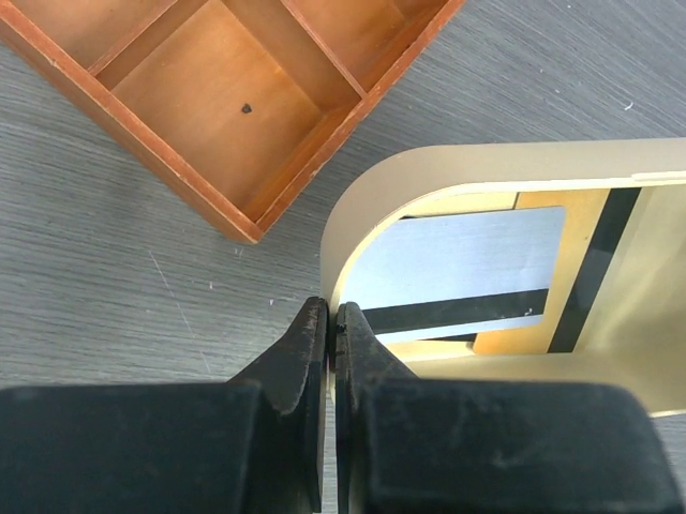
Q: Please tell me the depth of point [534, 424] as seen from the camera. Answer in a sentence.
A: The distance from the camera to point [534, 424] is 0.033 m.
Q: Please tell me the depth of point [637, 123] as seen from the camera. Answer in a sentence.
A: The distance from the camera to point [637, 123] is 0.395 m.
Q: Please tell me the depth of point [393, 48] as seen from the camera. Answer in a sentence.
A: The distance from the camera to point [393, 48] is 0.260 m.
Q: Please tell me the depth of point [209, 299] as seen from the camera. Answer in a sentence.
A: The distance from the camera to point [209, 299] is 0.241 m.
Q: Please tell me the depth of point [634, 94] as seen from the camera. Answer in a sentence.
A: The distance from the camera to point [634, 94] is 0.391 m.
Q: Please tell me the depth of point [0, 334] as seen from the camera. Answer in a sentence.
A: The distance from the camera to point [0, 334] is 0.200 m.
